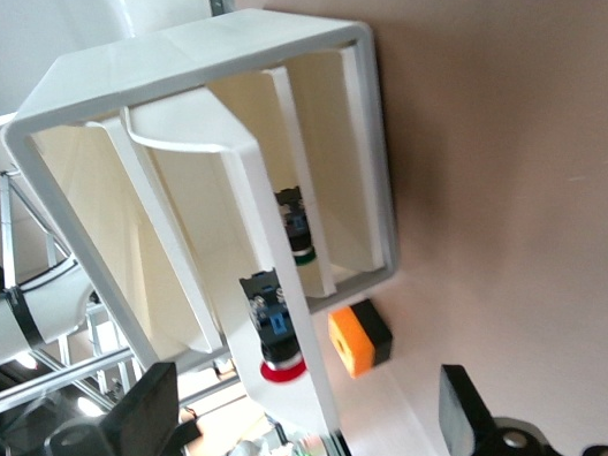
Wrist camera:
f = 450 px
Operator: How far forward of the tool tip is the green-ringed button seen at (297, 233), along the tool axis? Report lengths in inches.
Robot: 11 in.
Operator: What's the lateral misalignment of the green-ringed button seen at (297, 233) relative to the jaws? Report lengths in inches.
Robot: Left by 1 in.
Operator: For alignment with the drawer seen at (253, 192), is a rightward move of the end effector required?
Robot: No.
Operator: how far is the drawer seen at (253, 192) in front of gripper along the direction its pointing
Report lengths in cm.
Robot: 8 cm.
